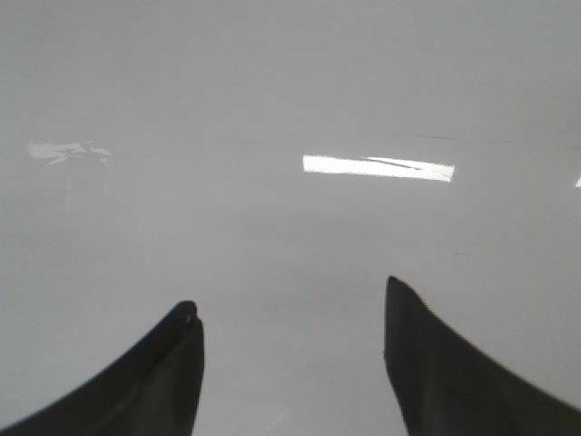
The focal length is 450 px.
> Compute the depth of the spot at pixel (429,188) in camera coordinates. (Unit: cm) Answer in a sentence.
The spot at pixel (429,188) has a depth from the camera of 38.6 cm.
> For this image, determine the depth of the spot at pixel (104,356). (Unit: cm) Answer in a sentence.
The spot at pixel (104,356) has a depth from the camera of 42.9 cm.
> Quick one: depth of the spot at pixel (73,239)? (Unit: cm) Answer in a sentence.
Along the camera's viewing axis, the spot at pixel (73,239) is 42.8 cm out.
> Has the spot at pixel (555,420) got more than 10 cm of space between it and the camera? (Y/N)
N
